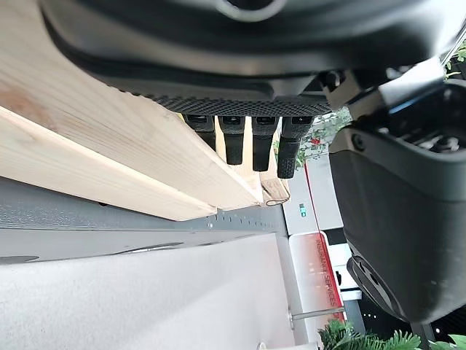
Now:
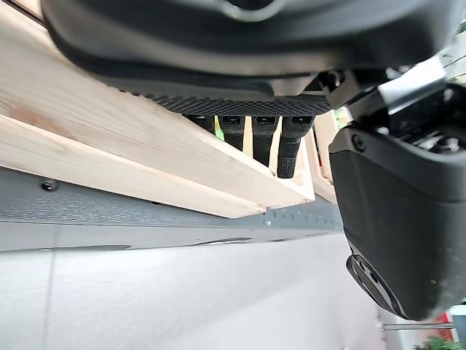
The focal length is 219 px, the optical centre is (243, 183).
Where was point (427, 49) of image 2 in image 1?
on the gripper
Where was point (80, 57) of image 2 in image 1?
on the gripper
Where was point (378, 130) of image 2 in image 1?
on the gripper
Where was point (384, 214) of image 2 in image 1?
on the gripper
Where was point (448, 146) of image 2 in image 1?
on the gripper
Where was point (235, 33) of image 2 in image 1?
on the gripper
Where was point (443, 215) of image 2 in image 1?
on the gripper
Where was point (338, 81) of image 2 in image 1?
on the gripper
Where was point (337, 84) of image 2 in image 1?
on the gripper
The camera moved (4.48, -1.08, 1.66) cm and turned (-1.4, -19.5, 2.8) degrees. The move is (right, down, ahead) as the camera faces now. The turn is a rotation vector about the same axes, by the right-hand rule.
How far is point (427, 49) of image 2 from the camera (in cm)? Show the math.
Match in image 1: it moves with the camera, so can't triangulate
Depth ≈ 4.6 cm
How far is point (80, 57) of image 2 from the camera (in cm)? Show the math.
Match in image 1: it moves with the camera, so can't triangulate
Depth ≈ 5.0 cm
